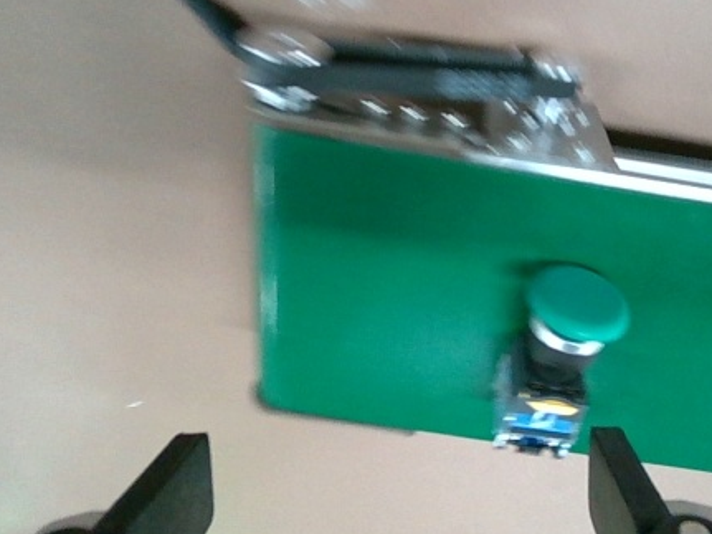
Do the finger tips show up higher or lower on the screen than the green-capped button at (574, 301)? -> lower
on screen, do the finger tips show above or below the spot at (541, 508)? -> above
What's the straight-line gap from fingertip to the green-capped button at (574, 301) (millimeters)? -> 107
